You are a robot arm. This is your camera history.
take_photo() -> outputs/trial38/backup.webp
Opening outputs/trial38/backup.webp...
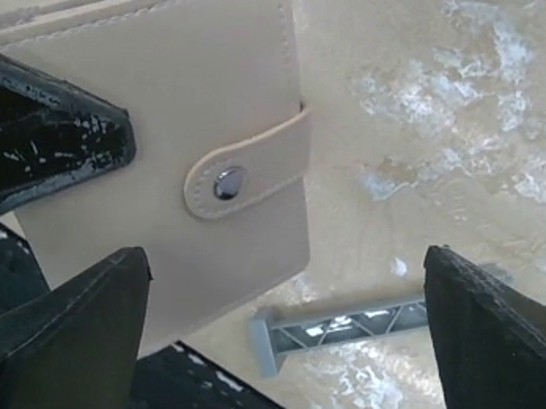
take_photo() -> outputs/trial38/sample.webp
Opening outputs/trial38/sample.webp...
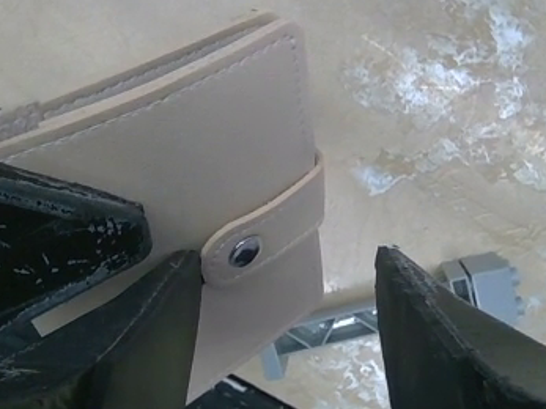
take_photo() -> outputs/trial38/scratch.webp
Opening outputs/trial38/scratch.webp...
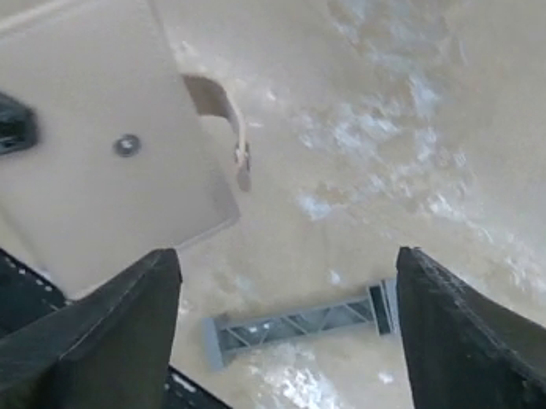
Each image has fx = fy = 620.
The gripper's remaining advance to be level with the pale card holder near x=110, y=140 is 6.3 centimeters.
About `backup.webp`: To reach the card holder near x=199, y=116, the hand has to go left.
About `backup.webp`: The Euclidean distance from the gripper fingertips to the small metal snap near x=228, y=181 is 2.7 centimeters.
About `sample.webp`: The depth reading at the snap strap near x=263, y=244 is 15.5 centimeters.
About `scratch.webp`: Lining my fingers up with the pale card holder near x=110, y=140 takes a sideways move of 5.9 centimeters to the left.
